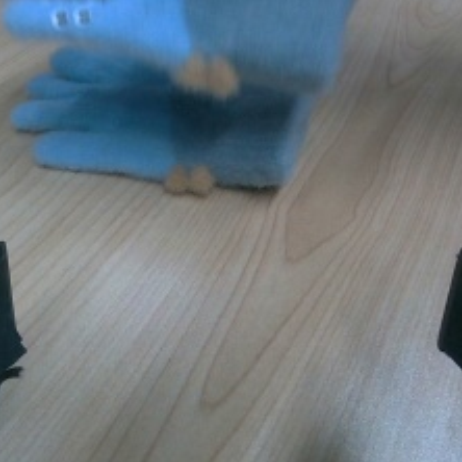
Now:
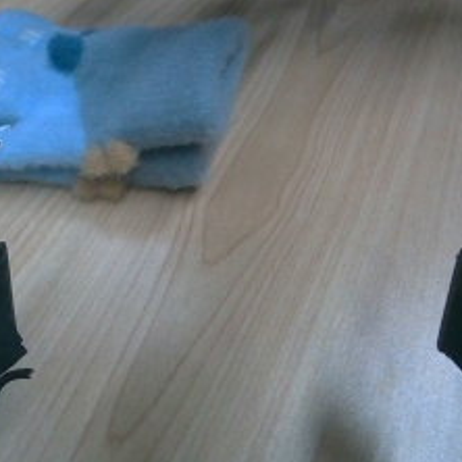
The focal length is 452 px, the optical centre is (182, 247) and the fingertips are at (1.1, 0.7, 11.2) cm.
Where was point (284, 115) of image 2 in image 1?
[358, 138]
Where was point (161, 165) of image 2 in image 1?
[250, 163]
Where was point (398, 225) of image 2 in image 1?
out of view
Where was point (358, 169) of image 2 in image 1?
[430, 190]
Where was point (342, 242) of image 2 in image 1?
[416, 253]
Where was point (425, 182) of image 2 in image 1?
out of view
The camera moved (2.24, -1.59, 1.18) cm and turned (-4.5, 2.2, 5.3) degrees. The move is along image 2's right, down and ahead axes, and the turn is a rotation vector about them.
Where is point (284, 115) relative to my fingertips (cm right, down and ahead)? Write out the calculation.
In image 1: (358, 138)
Lens distortion: small
With the camera's turn undone = (358, 138) rotated by (4.5, -2.2, -5.3) degrees = (330, 86)
Shift in x = 330 - 284 = 46 px
Pixels from centre = 330 - 182 = 148 px
Depth = (focal length * move right - pixels from centre * move ahead) / shift = (452 * 2.24 - 148 * 1.18) / 46 = (1012.48 - 174.64) / 46 = 837.84 / 46 = 18.2 cm
Right of the camera = (x - centre x) * depth / focal length = (284 - 182) * 18.2 / 452 = 4.1 cm
Down from the camera = (y - centre y) * depth / focal length = (115 - 247) * 18.2 / 452 = -5.3 cm
From the fingertips = (right, down, depth) - fingertips = (4.1, -5.3, 18.2) - (1.1, 0.7, 11.2) = (3.0, -6.0, 7.0) cm
Is that point where the fingertips would close? no
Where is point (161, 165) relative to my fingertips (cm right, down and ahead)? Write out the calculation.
In image 1: (250, 163)
Lens distortion: small
With the camera's turn undone = (250, 163) rotated by (4.5, -2.2, -5.3) degrees = (224, 121)
Shift in x = 224 - 161 = 63 px
Pixels from centre = 224 - 182 = 42 px
Depth = (focal length * move right - pixels from centre * move ahead) / shift = (452 * 2.24 - 42 * 1.18) / 63 = (1012.48 - 49.56) / 63 = 962.92 / 63 = 15.3 cm
Right of the camera = (x - centre x) * depth / focal length = (161 - 182) * 15.3 / 452 = -0.7 cm
Down from the camera = (y - centre y) * depth / focal length = (165 - 247) * 15.3 / 452 = -2.8 cm
From the fingertips = (right, down, depth) - fingertips = (-0.7, -2.8, 15.3) - (1.1, 0.7, 11.2) = (-1.8, -3.5, 4.1) cm
Is that point where the fingertips would close? no
